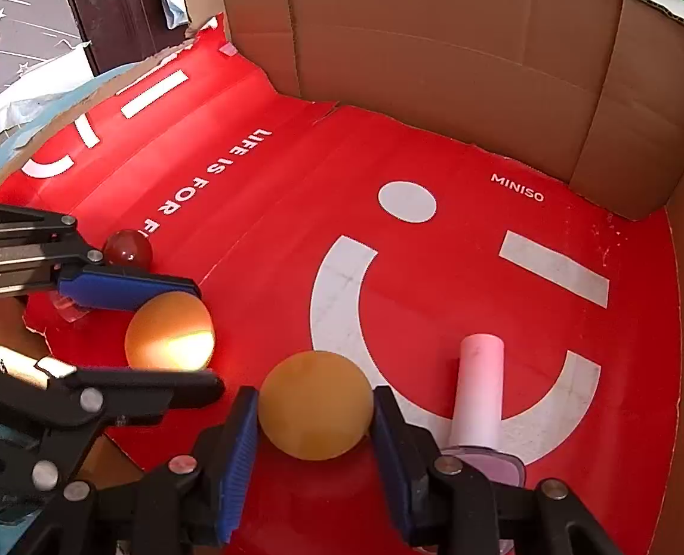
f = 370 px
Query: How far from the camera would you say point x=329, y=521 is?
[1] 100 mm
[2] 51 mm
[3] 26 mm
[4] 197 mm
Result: [1] 100 mm
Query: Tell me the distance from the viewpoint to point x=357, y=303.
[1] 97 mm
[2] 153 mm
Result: [2] 153 mm
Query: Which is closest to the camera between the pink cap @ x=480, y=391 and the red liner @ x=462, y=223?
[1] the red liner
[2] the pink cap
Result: [2] the pink cap
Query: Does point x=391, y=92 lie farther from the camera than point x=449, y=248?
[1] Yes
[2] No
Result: [1] Yes
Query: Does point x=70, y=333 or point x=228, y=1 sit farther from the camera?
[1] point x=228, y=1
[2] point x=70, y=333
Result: [1] point x=228, y=1
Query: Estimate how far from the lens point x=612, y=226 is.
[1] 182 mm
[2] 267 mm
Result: [1] 182 mm
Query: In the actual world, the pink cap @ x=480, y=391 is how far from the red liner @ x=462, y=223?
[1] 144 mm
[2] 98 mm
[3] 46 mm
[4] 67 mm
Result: [2] 98 mm
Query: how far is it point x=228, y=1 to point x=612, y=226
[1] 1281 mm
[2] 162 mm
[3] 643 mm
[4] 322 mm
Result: [4] 322 mm
